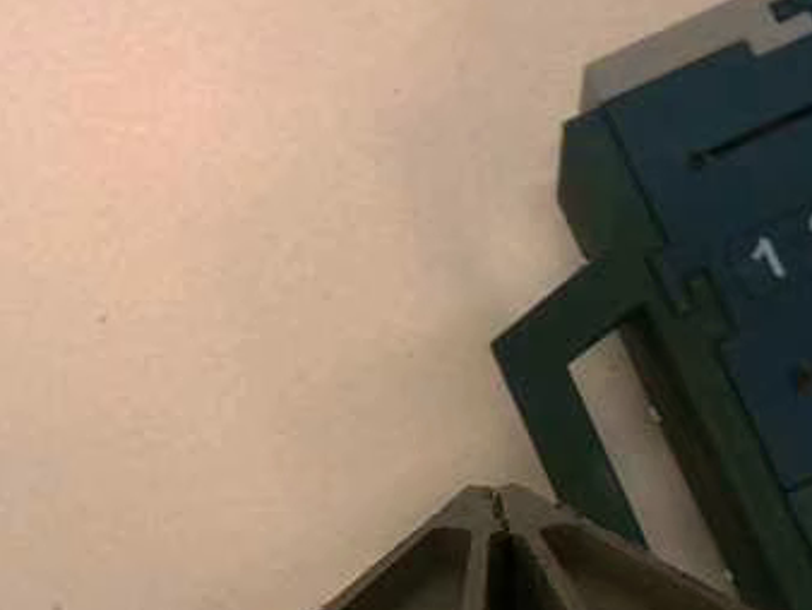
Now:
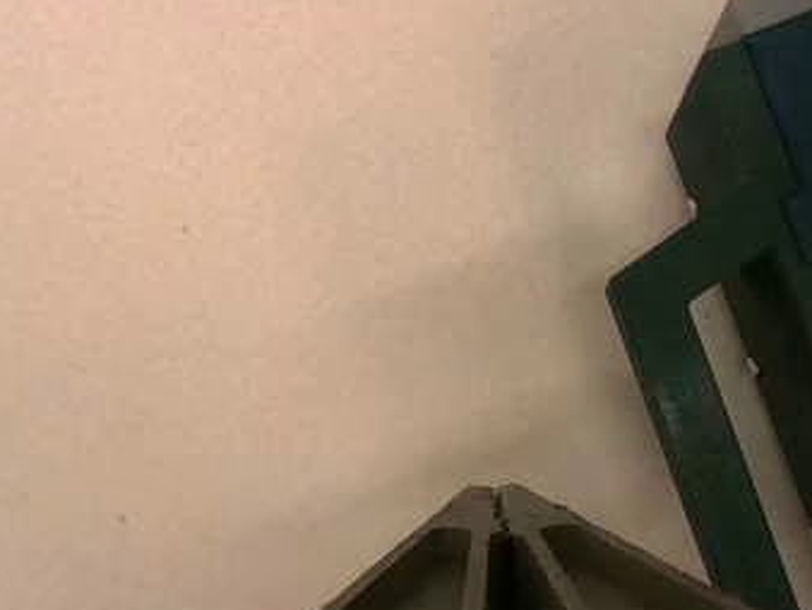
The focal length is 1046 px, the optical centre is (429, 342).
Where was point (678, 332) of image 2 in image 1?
[563, 390]
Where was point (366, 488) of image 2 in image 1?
[293, 561]
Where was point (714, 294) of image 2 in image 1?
[601, 350]
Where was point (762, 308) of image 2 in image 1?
[651, 361]
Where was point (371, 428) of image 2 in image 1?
[294, 502]
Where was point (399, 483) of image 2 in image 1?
[326, 554]
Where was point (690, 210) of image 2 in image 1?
[574, 270]
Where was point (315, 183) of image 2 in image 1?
[227, 266]
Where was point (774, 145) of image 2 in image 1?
[636, 204]
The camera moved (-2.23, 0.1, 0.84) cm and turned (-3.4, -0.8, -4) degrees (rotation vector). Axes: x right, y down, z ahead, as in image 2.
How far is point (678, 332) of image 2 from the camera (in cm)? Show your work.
In image 1: (563, 390)
Lens distortion: small
Without the rotation = (563, 390) rotated by (3.4, 0.8, 4) degrees = (576, 338)
Parallax in x = 576 − 678 = -102 px
Pixels from centre = 576 − 429 = 147 px
Depth = (focal length × move right − pixels from centre × move ahead) / parallax = (1046 × (-2.23) − 147 × 0.84) / (-102) = (-2332.58 − 123.48) / (-102) = -2456.06 / (-102) = 24.1 cm
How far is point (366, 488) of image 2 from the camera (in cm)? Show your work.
In image 1: (293, 561)
Lens distortion: small
Without the rotation = (293, 561) rotated by (3.4, 0.8, 4) degrees = (297, 487)
Parallax in x = 297 − 366 = -69 px
Pixels from centre = 297 − 429 = -132 px
Depth = (focal length × move right − pixels from centre × move ahead) / parallax = (1046 × (-2.23) − (-132) × 0.84) / (-69) = (-2332.58 − (-110.88)) / (-69) = -2221.7 / (-69) = 32.2 cm
